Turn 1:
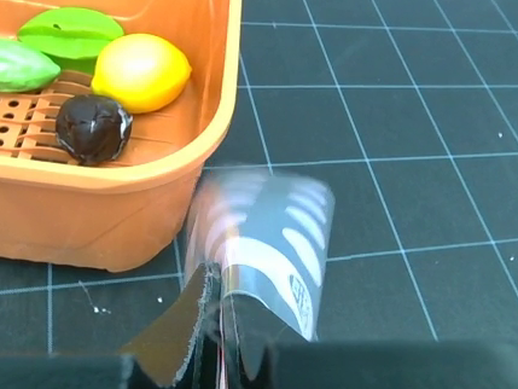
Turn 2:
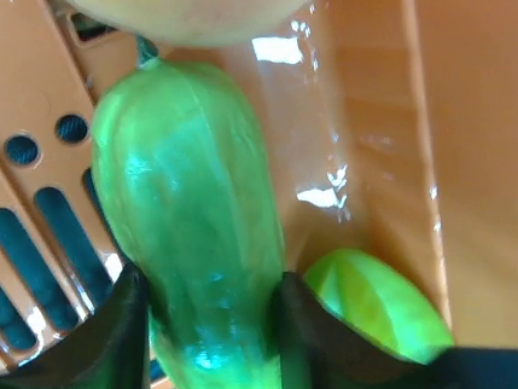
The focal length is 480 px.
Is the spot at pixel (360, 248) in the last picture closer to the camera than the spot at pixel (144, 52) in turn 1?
yes
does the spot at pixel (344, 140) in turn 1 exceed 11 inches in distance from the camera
yes
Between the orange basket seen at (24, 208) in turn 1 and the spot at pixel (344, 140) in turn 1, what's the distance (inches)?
13.7 inches
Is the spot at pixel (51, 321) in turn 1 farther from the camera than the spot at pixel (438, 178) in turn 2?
yes
